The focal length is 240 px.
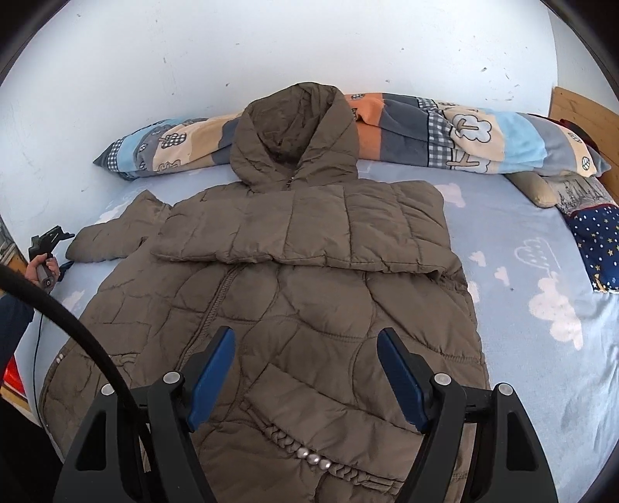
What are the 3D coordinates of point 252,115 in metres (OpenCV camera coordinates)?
(-0.117, -0.332, 0.437)

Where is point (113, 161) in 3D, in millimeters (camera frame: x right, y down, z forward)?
(-742, -409, 624)

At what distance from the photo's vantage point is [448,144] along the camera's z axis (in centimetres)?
41.6

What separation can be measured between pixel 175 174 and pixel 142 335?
0.660m

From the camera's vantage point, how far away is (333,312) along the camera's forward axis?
20.2 cm

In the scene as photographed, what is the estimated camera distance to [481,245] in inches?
11.21

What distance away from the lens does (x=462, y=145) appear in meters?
0.390

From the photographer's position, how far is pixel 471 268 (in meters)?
0.258

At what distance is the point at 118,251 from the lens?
340 mm

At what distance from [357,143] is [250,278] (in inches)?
12.98

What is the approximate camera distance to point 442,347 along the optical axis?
161 millimetres

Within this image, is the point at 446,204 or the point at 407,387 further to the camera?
the point at 446,204

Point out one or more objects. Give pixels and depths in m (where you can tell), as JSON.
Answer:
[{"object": "brown quilted hooded coat", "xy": [301, 278], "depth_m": 0.235}, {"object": "blue cloud-print bed", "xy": [541, 278]}, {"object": "long patchwork pillow", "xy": [464, 134], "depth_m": 0.376}, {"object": "wooden headboard", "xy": [580, 115]}, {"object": "starry navy cushion", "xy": [595, 243]}]

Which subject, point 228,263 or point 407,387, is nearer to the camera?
point 407,387

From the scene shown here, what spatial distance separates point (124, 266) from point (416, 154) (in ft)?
2.057

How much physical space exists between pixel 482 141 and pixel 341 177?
1.127 ft

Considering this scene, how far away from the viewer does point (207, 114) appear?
94.3cm

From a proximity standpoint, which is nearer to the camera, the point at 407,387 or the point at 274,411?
the point at 407,387
